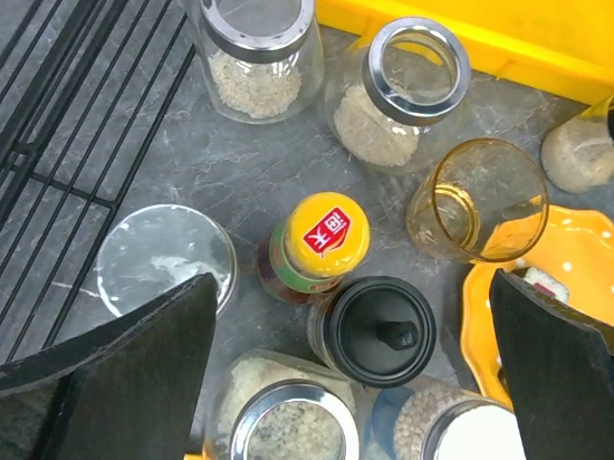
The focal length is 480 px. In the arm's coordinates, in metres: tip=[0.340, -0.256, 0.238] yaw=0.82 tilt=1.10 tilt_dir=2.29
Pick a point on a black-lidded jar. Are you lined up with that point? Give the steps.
Black-lidded jar: at (371, 322)
Where the gripper would land, going straight down: (294, 312)
Error right in the image ≈ 0.032 m
Error up in the image ≈ -0.008 m
Image right, in the arm's axes = (cos(yaw), sin(yaw)) = (cos(0.82), sin(0.82)) = (0.682, 0.731)
Image up, in the arm's axes = (-sin(yaw), cos(yaw)) = (-0.731, 0.682)
Move = error right * image right + error up * image up = 0.032 * (0.682, 0.731) + (-0.008) * (-0.731, 0.682) = (0.028, 0.018) m
Target = tip + move = (0.340, -0.256) + (0.028, 0.018) = (0.368, -0.238) m
Distance to move = sqrt(0.028^2 + 0.018^2) = 0.033 m
Lined up (within 0.02 m)? 0.033 >= 0.02, so no
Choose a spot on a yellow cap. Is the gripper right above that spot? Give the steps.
Yellow cap: at (327, 221)
Where the gripper would land, going straight down: (294, 312)
Error right in the image ≈ -0.003 m
Error up in the image ≈ 0.028 m
Image right, in the arm's axes = (cos(yaw), sin(yaw)) = (cos(0.82), sin(0.82)) = (0.682, 0.731)
Image up, in the arm's axes = (-sin(yaw), cos(yaw)) = (-0.731, 0.682)
Move = error right * image right + error up * image up = -0.003 * (0.682, 0.731) + 0.028 * (-0.731, 0.682) = (-0.023, 0.017) m
Target = tip + move = (0.340, -0.256) + (-0.023, 0.017) = (0.317, -0.239) m
Distance to move = sqrt((-0.023)^2 + 0.017^2) = 0.029 m
Lined up (within 0.02 m)? 0.029 >= 0.02, so no
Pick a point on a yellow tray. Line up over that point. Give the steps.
Yellow tray: at (584, 252)
Where the gripper would land, going straight down: (294, 312)
Error right in the image ≈ 0.246 m
Error up in the image ≈ 0.053 m
Image right, in the arm's axes = (cos(yaw), sin(yaw)) = (cos(0.82), sin(0.82)) = (0.682, 0.731)
Image up, in the arm's axes = (-sin(yaw), cos(yaw)) = (-0.731, 0.682)
Move = error right * image right + error up * image up = 0.246 * (0.682, 0.731) + 0.053 * (-0.731, 0.682) = (0.129, 0.216) m
Target = tip + move = (0.340, -0.256) + (0.129, 0.216) = (0.469, -0.040) m
Distance to move = sqrt(0.129^2 + 0.216^2) = 0.252 m
Lined up before moving (within 0.02 m)? 0.252 >= 0.02, so no
